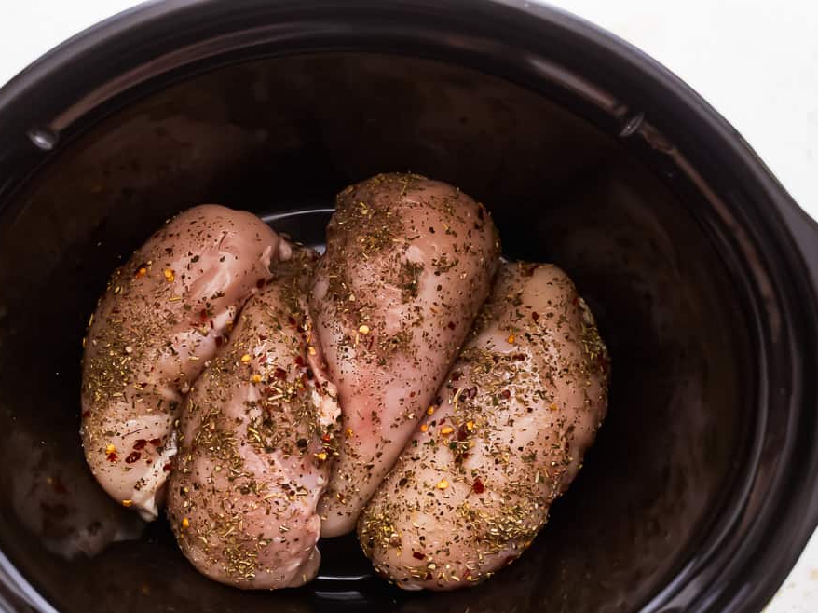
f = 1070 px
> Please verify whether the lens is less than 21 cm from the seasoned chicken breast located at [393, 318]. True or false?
False
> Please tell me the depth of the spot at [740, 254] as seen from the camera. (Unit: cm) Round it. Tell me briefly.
About 41 cm.
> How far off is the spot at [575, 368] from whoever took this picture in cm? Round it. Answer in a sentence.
It's roughly 49 cm from the lens.
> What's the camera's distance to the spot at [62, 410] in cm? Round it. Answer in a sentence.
That's 51 cm.
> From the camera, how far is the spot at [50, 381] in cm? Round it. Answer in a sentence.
I'd say 50 cm.
